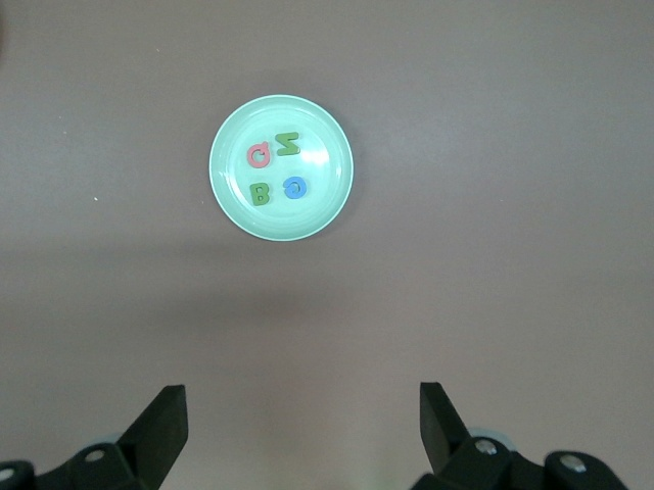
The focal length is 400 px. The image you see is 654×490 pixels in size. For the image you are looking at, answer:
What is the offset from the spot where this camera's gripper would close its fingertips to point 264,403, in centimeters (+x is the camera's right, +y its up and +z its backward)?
(-9.2, -18.8, -45.7)

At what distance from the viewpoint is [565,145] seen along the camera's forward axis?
1.809 feet

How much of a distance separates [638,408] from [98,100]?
3.052ft

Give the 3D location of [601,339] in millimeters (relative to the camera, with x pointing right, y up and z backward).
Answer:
(412, -141, -594)

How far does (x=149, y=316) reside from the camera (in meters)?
0.60

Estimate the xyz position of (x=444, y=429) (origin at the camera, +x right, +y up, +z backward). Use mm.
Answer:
(33, -53, -115)

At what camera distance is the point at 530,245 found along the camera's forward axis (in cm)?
57.4

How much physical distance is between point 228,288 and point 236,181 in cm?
16.0

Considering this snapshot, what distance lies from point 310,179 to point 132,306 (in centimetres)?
33.5

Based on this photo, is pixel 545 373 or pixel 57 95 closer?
pixel 57 95

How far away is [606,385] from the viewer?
604 millimetres

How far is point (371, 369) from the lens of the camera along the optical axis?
60.9 centimetres

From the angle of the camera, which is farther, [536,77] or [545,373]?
[545,373]

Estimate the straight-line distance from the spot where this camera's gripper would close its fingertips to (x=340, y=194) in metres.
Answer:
0.41

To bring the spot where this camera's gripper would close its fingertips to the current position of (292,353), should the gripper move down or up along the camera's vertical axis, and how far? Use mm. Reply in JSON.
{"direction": "down", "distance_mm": 105}

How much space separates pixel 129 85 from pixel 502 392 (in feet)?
2.35

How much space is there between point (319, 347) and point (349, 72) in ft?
1.32

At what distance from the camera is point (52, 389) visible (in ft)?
2.05

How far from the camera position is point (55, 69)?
0.55 meters

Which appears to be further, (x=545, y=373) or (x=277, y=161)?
(x=545, y=373)

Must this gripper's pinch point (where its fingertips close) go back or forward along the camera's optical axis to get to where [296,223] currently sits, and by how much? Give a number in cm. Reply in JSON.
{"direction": "forward", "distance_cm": 40.3}

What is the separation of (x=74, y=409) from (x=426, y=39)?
77.6cm

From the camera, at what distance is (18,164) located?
0.57 metres

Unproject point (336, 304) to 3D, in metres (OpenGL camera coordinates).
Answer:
(0.011, -0.087, -0.594)

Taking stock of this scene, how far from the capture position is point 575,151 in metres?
0.55
